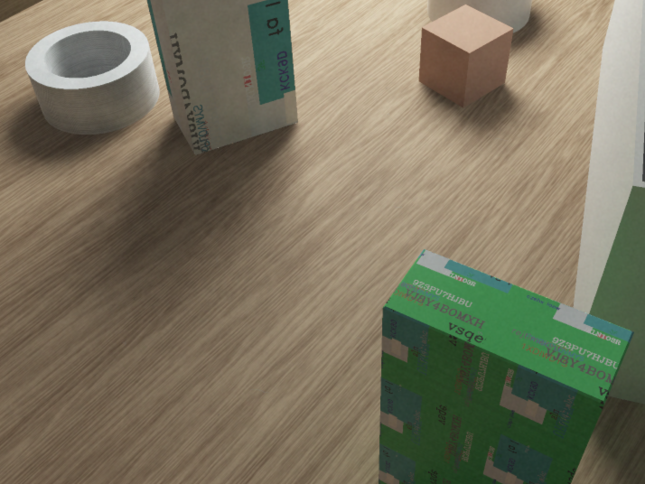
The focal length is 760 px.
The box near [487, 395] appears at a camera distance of 31.4 cm.
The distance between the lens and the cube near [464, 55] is 64.6 cm.
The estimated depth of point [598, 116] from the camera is 63.0 cm.
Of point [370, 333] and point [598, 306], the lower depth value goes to point [598, 306].
